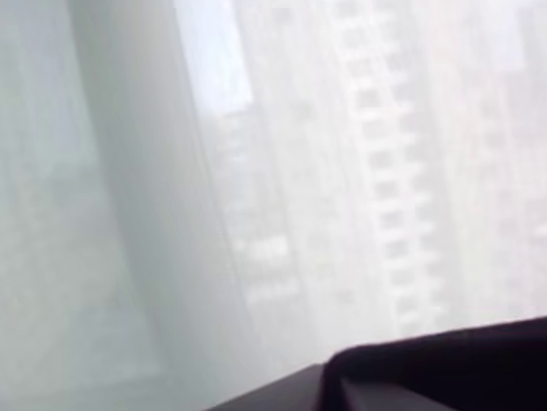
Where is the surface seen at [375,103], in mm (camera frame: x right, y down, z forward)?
(70, -71, 365)

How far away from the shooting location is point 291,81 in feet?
1.184

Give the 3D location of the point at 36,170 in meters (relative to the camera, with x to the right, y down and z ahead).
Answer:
(-0.175, -0.027, 0.369)

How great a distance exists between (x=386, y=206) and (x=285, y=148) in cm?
8.3

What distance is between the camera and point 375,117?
1.201ft

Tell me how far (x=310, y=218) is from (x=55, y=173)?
7.43 inches

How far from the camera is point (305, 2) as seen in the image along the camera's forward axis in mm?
352

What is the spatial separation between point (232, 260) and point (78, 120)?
0.492ft

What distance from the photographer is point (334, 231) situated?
378 millimetres

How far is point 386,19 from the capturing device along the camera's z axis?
1.163 ft

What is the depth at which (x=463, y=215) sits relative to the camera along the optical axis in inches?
14.89

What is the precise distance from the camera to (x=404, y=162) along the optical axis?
1.218 feet

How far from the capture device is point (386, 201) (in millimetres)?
376

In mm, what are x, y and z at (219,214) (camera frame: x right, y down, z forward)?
(-38, 6, 375)

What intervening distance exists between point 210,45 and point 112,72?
7.1cm

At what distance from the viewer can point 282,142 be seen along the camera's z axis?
0.368m

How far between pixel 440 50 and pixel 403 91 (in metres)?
0.041

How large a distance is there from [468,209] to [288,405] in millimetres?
333
